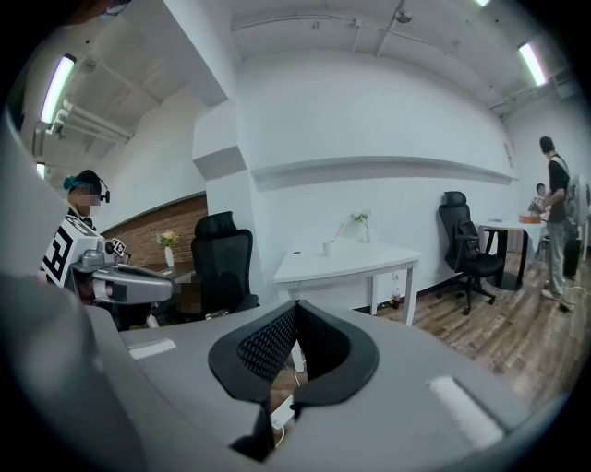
The camera depth at the plant at [362, 217] is 106.0 centimetres.
Of the point at [293, 115] and the point at [379, 281], the shallower in depth is the point at [293, 115].
The estimated distance from the point at [344, 285] to the plant at [362, 217] is 65.3 centimetres.
The camera sees the point at [374, 173] at a depth of 114.6 centimetres.
The camera is separated from the point at [316, 139] by 99.7 centimetres.
Of the pair the point at [396, 308] and the point at [411, 266], the one farther out is the point at [396, 308].
The point at [344, 285] is at a depth of 123.6 centimetres.
